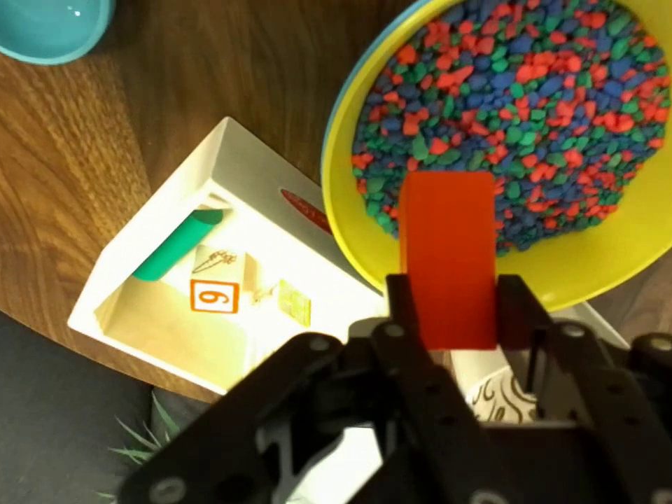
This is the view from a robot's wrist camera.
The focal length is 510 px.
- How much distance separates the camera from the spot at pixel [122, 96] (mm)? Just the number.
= 270
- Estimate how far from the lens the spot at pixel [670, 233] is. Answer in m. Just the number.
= 0.242
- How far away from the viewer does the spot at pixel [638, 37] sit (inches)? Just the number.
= 8.3
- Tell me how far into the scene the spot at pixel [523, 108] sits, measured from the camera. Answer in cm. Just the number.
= 21.8
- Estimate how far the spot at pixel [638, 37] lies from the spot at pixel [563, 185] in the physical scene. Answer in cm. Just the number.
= 7.1
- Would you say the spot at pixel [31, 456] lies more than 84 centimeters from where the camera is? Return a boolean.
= True
